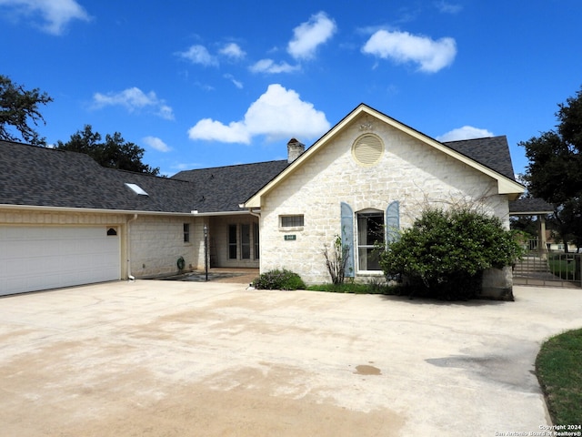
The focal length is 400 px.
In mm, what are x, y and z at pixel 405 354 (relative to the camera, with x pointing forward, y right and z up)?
(6355, 1810, -2156)

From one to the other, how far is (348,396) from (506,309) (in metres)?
6.78

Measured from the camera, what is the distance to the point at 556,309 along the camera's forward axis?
378 inches

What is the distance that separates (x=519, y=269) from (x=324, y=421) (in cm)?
1750

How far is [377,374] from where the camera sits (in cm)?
548

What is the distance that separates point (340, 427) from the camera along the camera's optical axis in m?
4.04

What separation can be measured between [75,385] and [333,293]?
27.3ft

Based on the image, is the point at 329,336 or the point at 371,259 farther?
the point at 371,259

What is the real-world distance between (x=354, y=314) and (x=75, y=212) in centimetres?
1104

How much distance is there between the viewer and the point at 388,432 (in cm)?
392

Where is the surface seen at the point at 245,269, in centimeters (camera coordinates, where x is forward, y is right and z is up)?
(2080, -234, -262)

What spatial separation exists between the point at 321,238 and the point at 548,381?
895cm

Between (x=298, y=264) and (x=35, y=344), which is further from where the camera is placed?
(x=298, y=264)

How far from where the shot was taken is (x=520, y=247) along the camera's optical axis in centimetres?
1045

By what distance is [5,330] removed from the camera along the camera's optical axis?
27.2ft

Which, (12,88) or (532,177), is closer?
(532,177)

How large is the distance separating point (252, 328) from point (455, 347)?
3832mm

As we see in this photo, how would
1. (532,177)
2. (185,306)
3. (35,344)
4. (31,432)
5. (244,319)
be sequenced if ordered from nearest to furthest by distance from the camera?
(31,432), (35,344), (244,319), (185,306), (532,177)

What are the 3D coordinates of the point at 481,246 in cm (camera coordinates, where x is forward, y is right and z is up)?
(1013, 482, -70)

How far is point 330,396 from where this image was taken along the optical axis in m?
4.78

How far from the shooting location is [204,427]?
411cm

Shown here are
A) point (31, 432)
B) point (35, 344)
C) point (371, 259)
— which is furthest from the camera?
point (371, 259)

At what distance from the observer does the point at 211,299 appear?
38.9 feet
